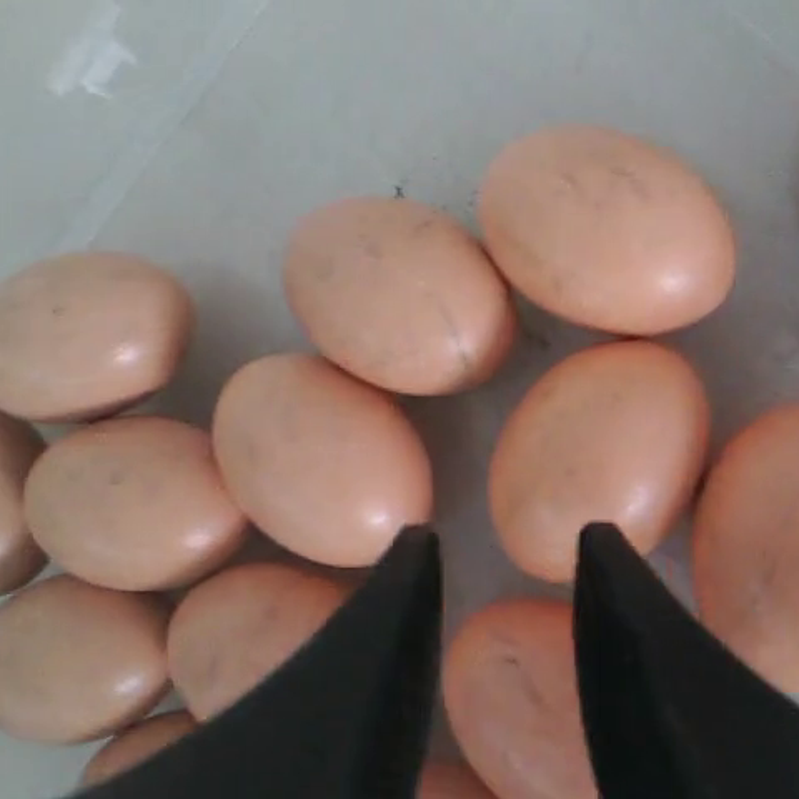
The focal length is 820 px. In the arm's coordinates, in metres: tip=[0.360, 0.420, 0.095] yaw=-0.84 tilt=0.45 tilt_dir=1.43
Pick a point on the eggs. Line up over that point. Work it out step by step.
Eggs: at (603, 225)
Going straight down, the gripper lands at: (568, 524)
Offset right in the image ≈ 0.005 m
Offset up in the image ≈ 0.059 m
Image right, in the arm's axes = (cos(yaw), sin(yaw)) = (cos(-0.84), sin(-0.84)) = (0.667, -0.745)
Image up, in the arm's axes = (-sin(yaw), cos(yaw)) = (0.745, 0.667)
Move = offset right · image right + offset up · image up = 0.005 · (0.667, -0.745) + 0.059 · (0.745, 0.667) = (0.047, 0.036) m
Target = tip + move = (0.360, 0.420) + (0.047, 0.036) = (0.407, 0.456) m
Distance to move = √(0.047² + 0.036²) = 0.059 m
Already lined up (within 0.02 m)? 0.059 ≥ 0.02, so no
